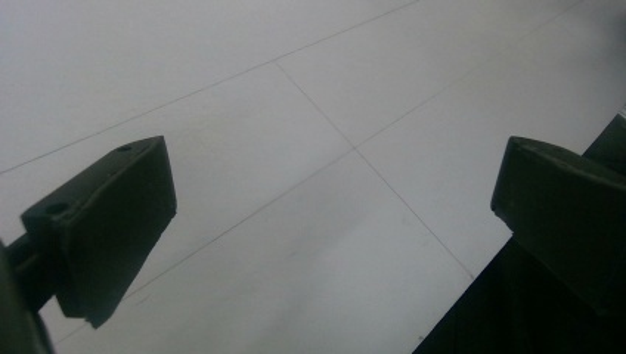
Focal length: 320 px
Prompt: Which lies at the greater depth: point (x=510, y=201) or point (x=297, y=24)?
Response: point (x=297, y=24)

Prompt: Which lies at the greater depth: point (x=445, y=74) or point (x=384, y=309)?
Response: point (x=445, y=74)

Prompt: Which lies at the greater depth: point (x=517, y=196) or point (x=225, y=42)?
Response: point (x=225, y=42)

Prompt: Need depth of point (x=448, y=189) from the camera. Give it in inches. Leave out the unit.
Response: 8.5

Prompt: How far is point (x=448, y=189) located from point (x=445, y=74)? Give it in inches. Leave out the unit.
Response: 4.4

